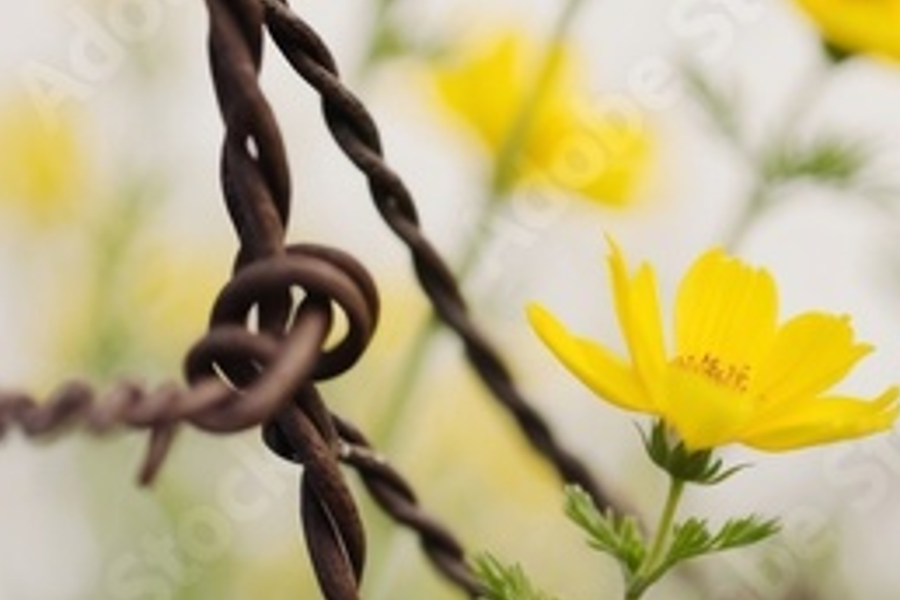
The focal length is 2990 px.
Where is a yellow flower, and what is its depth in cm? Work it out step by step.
Position in the image: (723, 361)
Opposite edges: (531, 312), (898, 406)
Span in the image = √((898 - 531)² + (406 - 312)²) = 379 px
Actual span ≈ 4.1 cm
Distance from the camera = focal length · actual span / span in the image = 2990 · 4.1 / 379 = 32.3 cm
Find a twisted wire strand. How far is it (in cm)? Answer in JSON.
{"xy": [409, 231], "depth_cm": 31.5}
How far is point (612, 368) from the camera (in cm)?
32.5
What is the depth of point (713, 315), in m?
0.335
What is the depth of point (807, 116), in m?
0.455
